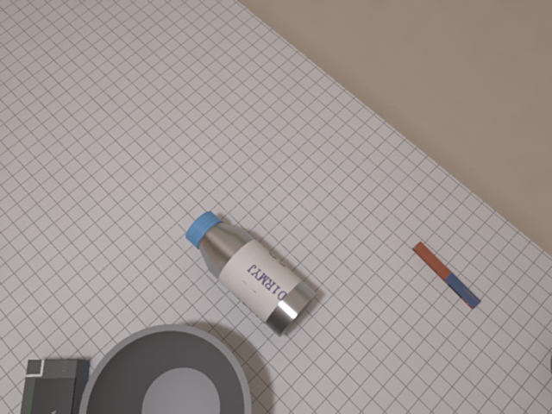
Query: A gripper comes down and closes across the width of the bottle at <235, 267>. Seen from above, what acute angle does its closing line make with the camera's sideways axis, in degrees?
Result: 47 deg
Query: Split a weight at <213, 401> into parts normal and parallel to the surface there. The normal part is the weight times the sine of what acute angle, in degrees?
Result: 90 deg
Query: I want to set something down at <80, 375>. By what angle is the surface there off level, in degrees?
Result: 89 deg
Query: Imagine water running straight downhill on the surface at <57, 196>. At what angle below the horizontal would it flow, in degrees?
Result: 0 deg
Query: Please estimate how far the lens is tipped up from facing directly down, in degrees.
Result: 20 deg
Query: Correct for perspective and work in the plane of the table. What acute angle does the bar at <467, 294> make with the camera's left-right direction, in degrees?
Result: 49 deg
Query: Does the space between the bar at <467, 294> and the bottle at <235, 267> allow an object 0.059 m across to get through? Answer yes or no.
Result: Yes
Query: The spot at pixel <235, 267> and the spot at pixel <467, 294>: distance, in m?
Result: 0.189 m
